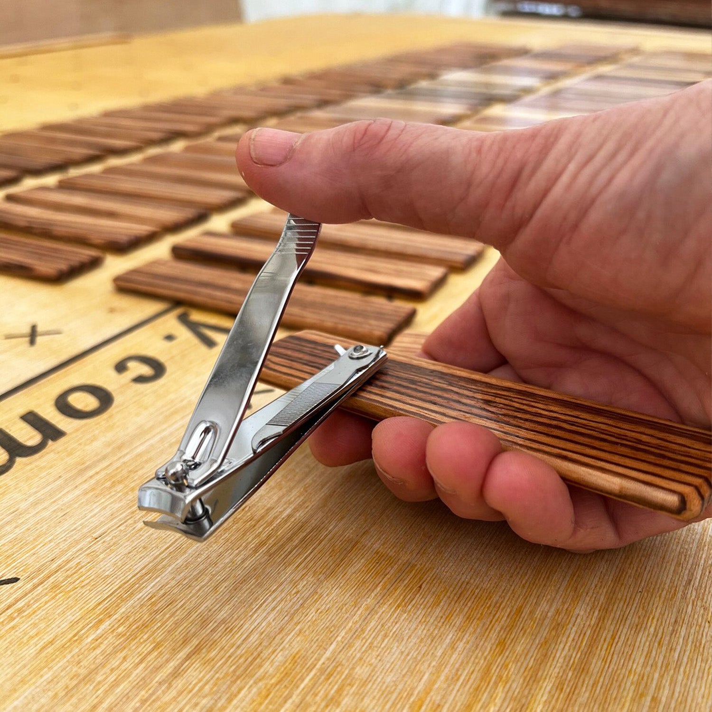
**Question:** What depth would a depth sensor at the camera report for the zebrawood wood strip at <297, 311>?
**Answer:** About 0.390 metres from the camera.

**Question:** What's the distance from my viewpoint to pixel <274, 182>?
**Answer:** About 0.286 metres.

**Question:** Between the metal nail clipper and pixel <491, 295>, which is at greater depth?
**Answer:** It's pixel <491, 295>.

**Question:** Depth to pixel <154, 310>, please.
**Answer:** Roughly 0.409 metres.

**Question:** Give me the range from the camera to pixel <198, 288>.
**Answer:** Close to 0.412 metres.

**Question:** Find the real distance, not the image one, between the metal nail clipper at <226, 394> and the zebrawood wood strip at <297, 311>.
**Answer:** My estimate is 0.133 metres.

